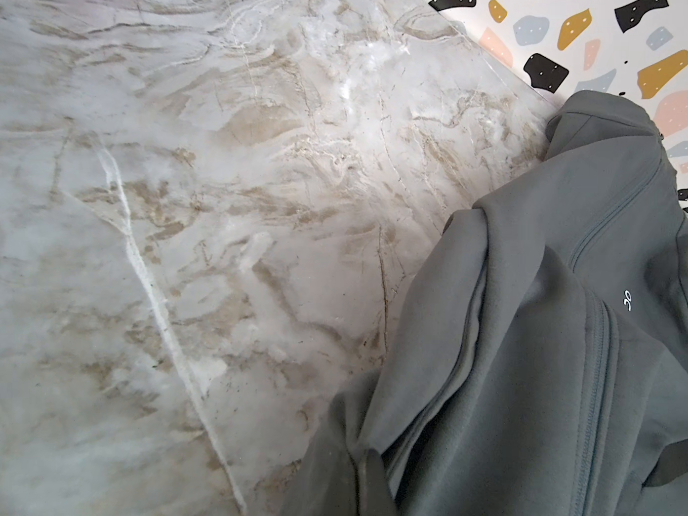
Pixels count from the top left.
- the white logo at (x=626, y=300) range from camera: 31 centimetres
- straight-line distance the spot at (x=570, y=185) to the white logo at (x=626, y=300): 15 centimetres
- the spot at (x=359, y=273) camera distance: 23 centimetres
